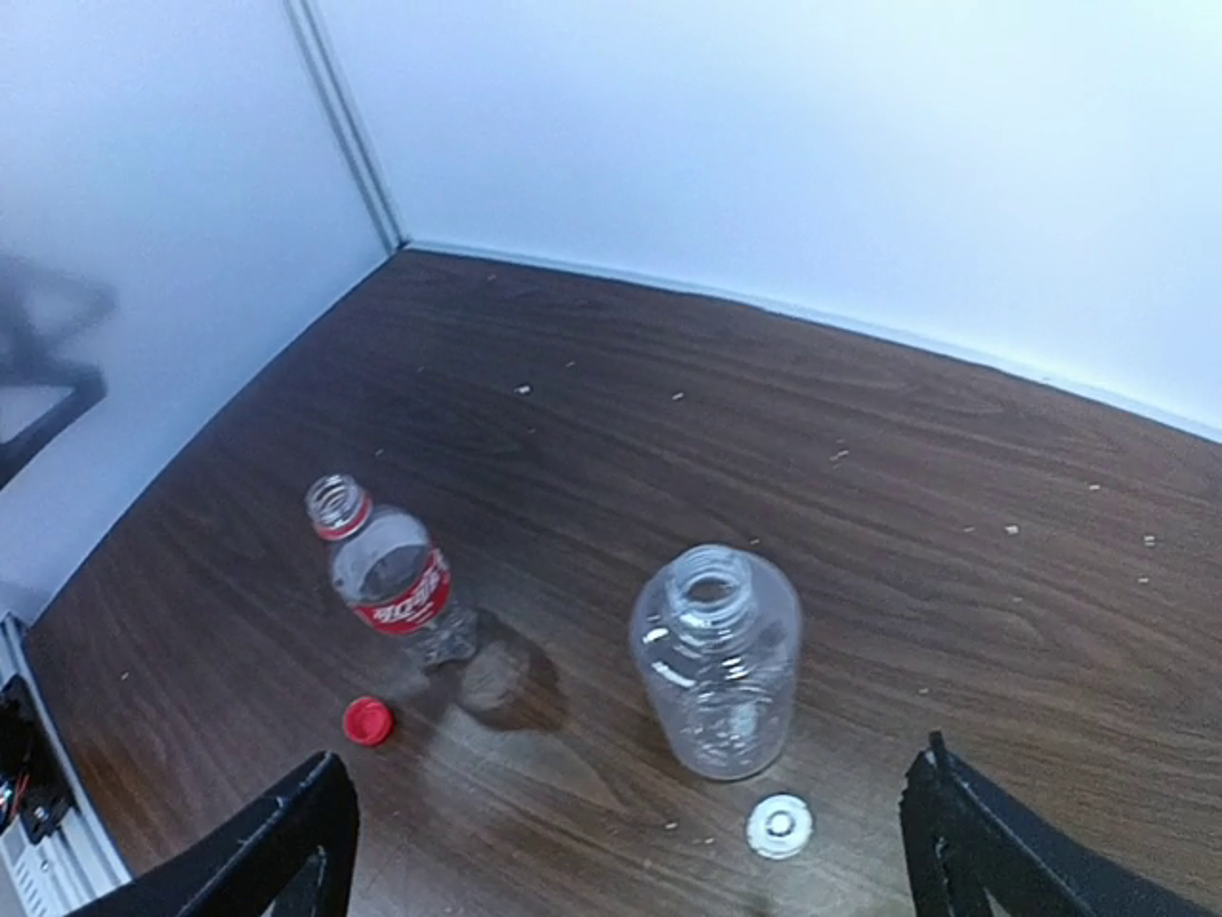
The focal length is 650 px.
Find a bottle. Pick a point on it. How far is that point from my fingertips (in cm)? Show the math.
Where the fingertips would meet: pixel (631, 802), depth ≈ 9.2 cm
Bottle: pixel (715, 639), depth ≈ 22.0 cm
Ahead = object depth - fingertip depth = 22.0 - 9.2 = 12.8 cm
Right of the fingertips ≈ 3.2 cm
Down from the fingertips ≈ 1.0 cm
Straight-line distance = √(ahead² + right² + down²) = √(12.8² + 3.2² + 1.0²) = 13.2 cm
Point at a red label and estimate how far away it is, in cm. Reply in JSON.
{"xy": [401, 616], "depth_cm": 33.4}
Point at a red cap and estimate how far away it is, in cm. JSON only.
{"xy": [367, 717], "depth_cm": 37.4}
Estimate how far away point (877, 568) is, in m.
0.391
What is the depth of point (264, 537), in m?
0.507
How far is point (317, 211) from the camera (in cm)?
75.0
